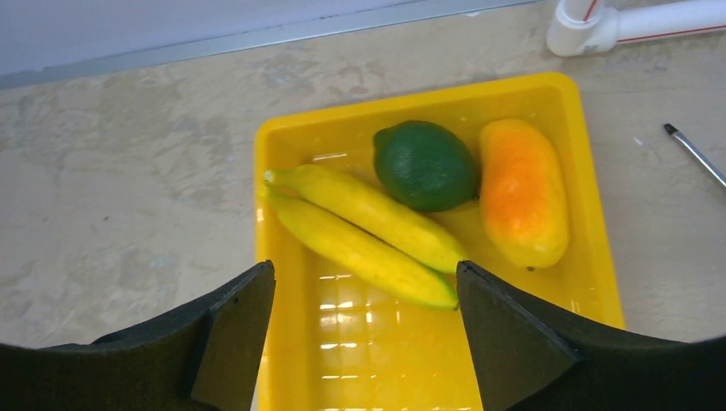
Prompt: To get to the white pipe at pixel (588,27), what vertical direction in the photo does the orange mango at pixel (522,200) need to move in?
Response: up

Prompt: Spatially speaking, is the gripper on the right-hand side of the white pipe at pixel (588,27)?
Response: Nope

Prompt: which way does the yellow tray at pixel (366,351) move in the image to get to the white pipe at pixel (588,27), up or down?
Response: up

